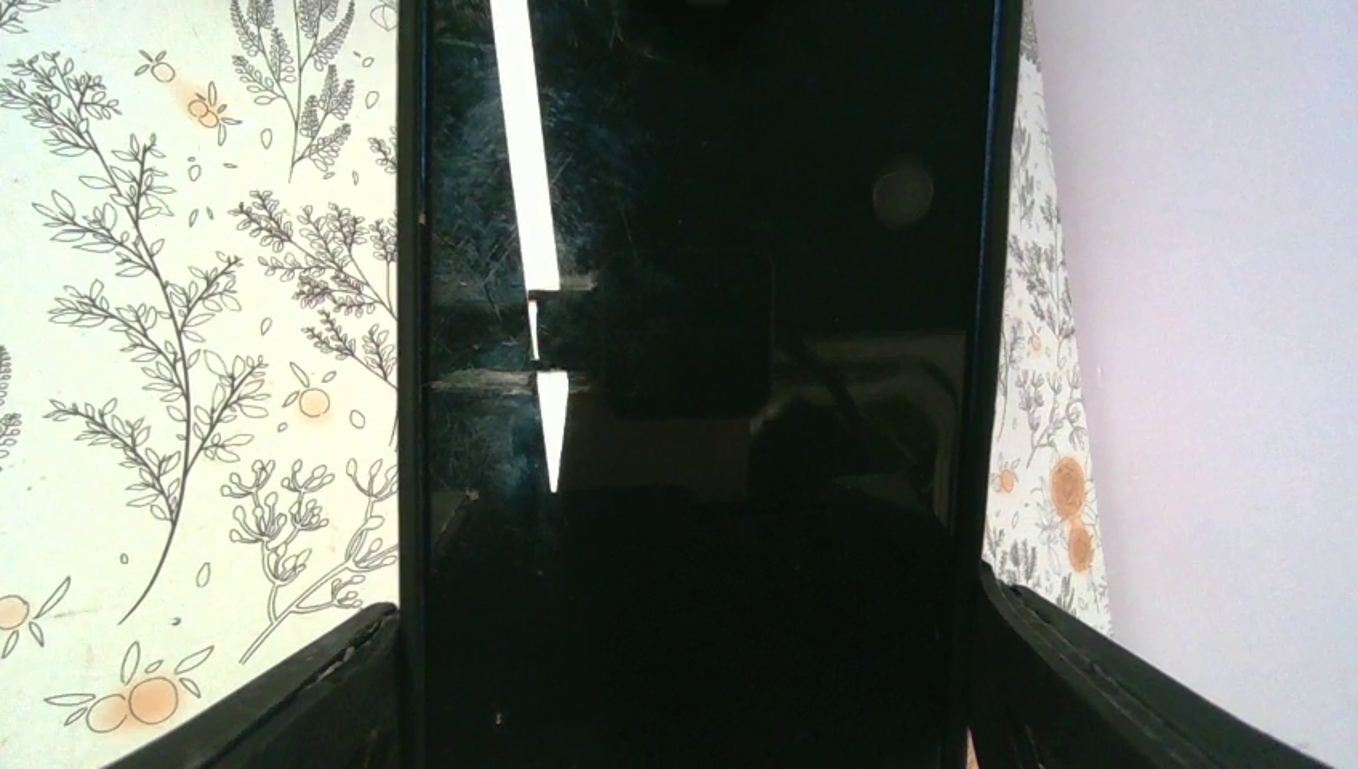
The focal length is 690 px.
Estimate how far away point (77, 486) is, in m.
0.188
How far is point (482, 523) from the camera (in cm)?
8.5
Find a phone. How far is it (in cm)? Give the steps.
Position in the image: (705, 175)
Edge pixels: (402, 382), (995, 382)
Apparent size = 995 - 402 = 593 px
True size ≈ 7.5 cm
Distance from the camera = focal length · true size / apparent size = 690 · 7.5 / 593 = 8.7 cm
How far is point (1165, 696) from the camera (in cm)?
6.3
